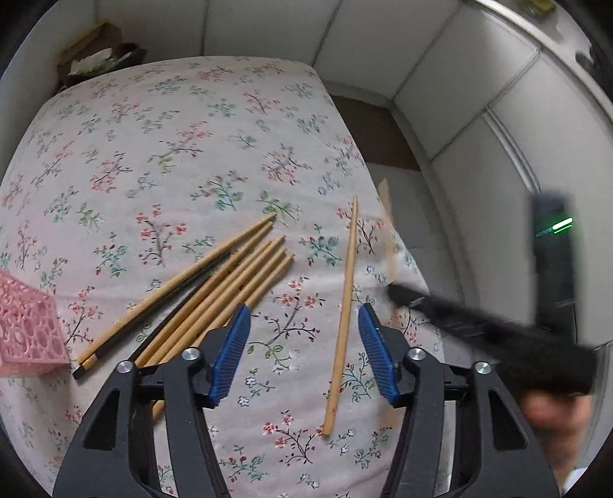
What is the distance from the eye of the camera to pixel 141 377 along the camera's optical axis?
0.061 metres

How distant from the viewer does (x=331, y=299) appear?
0.681 ft

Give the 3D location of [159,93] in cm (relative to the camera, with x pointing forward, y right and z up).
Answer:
(22.9, -20.7, 22.3)

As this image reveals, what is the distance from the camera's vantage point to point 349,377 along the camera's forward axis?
0.607 ft

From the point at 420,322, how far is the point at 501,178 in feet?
1.872

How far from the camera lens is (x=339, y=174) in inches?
10.36

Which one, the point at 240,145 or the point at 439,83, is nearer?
the point at 240,145

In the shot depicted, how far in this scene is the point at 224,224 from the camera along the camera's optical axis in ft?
0.669

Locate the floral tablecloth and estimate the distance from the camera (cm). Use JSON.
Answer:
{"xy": [172, 153], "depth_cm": 21.0}

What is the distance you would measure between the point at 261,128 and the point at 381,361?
27.1cm

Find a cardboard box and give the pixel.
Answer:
[96, 54]

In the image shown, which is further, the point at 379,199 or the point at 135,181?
the point at 379,199

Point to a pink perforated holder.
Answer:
[27,330]

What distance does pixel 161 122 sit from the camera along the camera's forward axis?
0.713 ft

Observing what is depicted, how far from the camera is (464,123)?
1.822 feet

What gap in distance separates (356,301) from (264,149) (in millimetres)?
188

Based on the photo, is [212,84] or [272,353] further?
[212,84]

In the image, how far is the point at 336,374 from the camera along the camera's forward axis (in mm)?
182

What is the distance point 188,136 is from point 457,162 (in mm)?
767

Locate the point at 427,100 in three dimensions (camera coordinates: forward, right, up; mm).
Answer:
(675, 457, 573)
